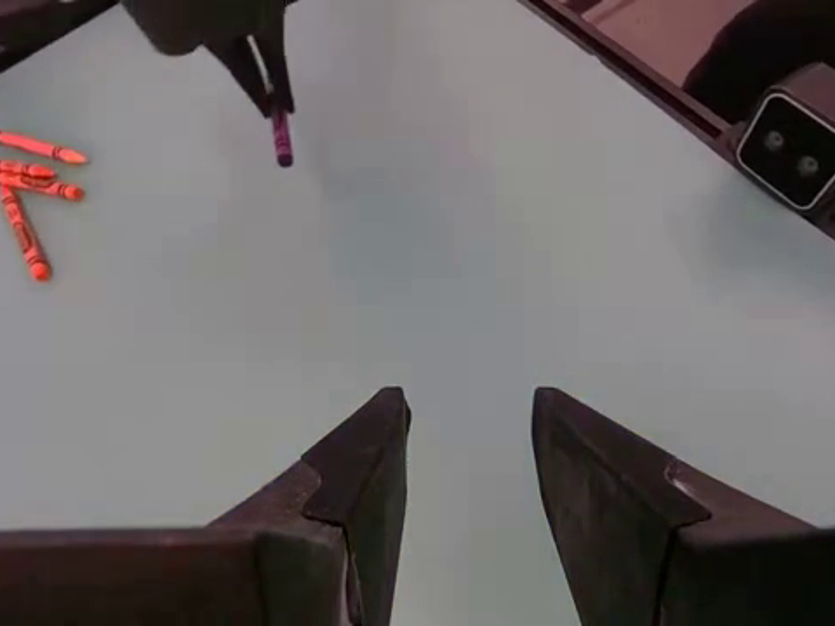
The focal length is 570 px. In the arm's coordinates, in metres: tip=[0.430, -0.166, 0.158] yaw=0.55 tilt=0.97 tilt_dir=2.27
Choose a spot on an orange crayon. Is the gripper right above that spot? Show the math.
Orange crayon: pixel (13, 139)
Where the gripper would land: (519, 566)
Offset right in the image ≈ -0.311 m
Offset up in the image ≈ 0.272 m
Image right, in the arm's axes = (cos(yaw), sin(yaw)) = (cos(0.55), sin(0.55)) = (0.853, 0.523)
Image up, in the arm's axes = (-sin(yaw), cos(yaw)) = (-0.523, 0.853)
Move = offset right * image right + offset up * image up = -0.311 * (0.853, 0.523) + 0.272 * (-0.523, 0.853) = (-0.408, 0.069) m
Target = tip + move = (0.430, -0.166) + (-0.408, 0.069) = (0.022, -0.097) m
Length of the move = sqrt((-0.408)^2 + 0.069^2) = 0.414 m
Lined up (within 0.02 m)? 0.414 >= 0.02, so no
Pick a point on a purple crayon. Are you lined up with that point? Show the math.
Purple crayon: pixel (282, 141)
Where the gripper would land: (519, 566)
Offset right in the image ≈ -0.102 m
Offset up in the image ≈ 0.208 m
Image right, in the arm's axes = (cos(yaw), sin(yaw)) = (cos(0.55), sin(0.55)) = (0.853, 0.523)
Image up, in the arm's axes = (-sin(yaw), cos(yaw)) = (-0.523, 0.853)
Move = offset right * image right + offset up * image up = -0.102 * (0.853, 0.523) + 0.208 * (-0.523, 0.853) = (-0.196, 0.124) m
Target = tip + move = (0.430, -0.166) + (-0.196, 0.124) = (0.234, -0.042) m
Length of the move = sqrt((-0.196)^2 + 0.124^2) = 0.232 m
Lined up (within 0.02 m)? 0.232 >= 0.02, so no
